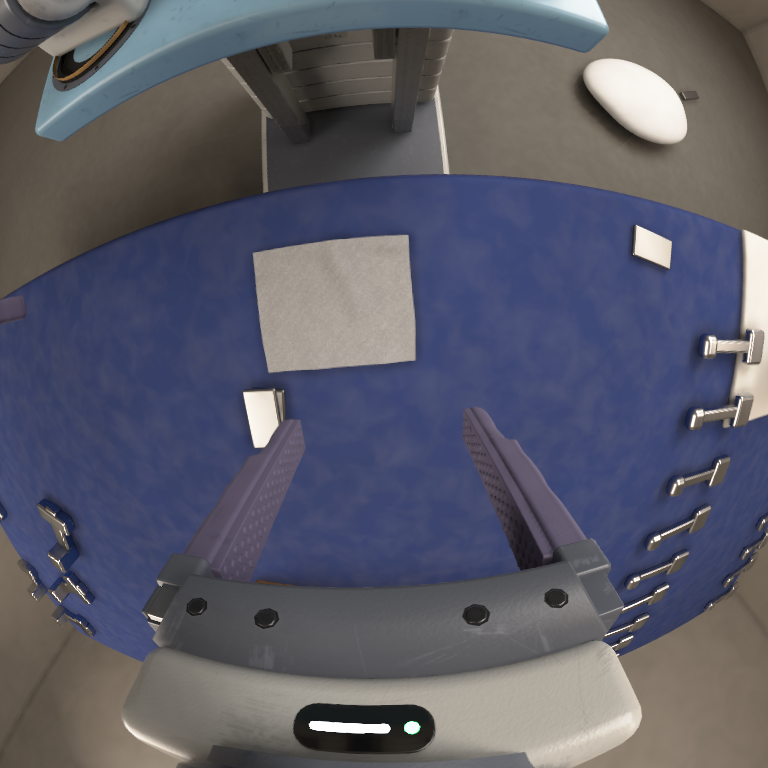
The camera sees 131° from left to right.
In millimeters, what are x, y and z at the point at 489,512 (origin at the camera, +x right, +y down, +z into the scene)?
(173, 211, 506)

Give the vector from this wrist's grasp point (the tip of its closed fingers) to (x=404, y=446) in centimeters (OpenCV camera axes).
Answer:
(3.0, 6.5, 30.1)

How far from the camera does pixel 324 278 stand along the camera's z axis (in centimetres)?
39.4

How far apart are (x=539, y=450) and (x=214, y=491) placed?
53.1 centimetres

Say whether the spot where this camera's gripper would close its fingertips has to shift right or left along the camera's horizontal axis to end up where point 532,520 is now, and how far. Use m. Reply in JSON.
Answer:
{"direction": "right", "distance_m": 0.042}

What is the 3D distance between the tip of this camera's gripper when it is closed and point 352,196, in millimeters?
324

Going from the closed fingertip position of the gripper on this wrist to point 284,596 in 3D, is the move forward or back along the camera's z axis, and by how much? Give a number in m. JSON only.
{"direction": "back", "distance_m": 0.114}

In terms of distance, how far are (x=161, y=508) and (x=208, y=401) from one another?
28.1cm

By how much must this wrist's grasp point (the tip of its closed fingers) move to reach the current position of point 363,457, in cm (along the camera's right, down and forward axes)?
(-2.9, 8.2, 30.6)

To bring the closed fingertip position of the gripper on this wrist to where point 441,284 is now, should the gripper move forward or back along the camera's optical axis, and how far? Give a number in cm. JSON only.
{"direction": "forward", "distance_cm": 23.3}

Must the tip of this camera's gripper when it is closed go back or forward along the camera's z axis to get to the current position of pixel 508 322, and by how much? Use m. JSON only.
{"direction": "forward", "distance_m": 0.247}

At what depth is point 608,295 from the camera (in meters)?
0.40

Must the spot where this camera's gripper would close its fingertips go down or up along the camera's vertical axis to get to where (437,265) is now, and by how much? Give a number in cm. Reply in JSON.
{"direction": "up", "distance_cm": 16.9}

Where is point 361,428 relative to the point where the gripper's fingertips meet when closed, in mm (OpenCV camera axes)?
(-30, 38, 292)

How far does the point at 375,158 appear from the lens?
81.9 centimetres

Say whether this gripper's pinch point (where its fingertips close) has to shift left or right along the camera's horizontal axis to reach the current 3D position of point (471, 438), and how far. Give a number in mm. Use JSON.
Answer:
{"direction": "right", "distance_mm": 40}

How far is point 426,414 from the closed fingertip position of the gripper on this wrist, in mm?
292

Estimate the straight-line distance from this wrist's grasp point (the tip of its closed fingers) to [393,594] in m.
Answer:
0.12

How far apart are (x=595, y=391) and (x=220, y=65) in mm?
1733

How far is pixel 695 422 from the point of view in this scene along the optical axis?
427 millimetres
